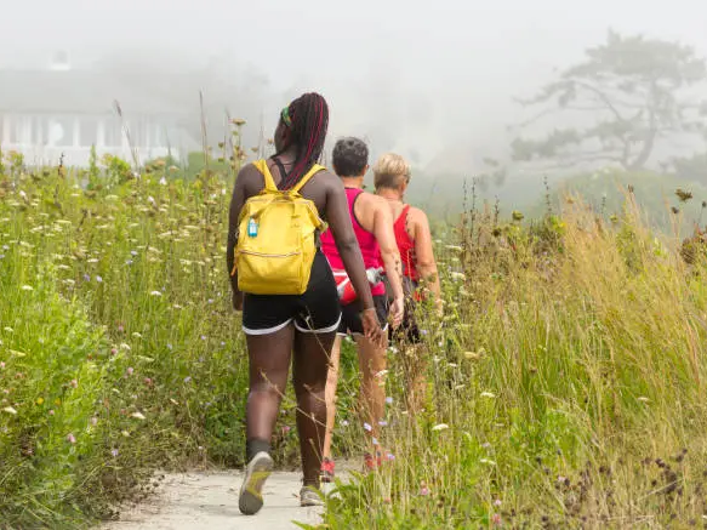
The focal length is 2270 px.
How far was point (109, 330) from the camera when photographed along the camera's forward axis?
15713mm

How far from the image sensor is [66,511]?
11.3 meters

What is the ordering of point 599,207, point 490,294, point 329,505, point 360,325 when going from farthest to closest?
1. point 599,207
2. point 490,294
3. point 360,325
4. point 329,505

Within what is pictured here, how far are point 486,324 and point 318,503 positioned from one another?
339cm

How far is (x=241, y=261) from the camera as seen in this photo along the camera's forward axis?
11.7m

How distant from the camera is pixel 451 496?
966 centimetres

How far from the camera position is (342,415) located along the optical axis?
52.0 feet

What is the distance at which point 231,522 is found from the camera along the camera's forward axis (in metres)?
11.8

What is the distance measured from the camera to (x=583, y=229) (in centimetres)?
1848

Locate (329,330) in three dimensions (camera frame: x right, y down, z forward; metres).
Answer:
(-0.13, 0.35, 12.05)

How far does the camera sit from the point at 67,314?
11650 mm

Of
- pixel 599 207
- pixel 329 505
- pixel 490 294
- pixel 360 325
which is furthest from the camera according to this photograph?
pixel 599 207

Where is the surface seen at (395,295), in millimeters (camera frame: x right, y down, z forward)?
(251, 179, 13445)

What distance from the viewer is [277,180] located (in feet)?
39.3

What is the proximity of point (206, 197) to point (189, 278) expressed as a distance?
2.26 meters

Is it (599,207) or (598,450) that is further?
(599,207)

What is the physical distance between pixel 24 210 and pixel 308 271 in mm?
7723

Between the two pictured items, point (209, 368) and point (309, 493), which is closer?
point (309, 493)

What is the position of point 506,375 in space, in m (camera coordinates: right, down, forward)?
(0.93, 0.67, 13.84)

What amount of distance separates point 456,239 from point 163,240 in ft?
10.0

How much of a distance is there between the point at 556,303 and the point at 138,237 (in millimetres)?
4367

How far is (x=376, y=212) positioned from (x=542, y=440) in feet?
7.83

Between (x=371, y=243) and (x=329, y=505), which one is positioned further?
(x=371, y=243)
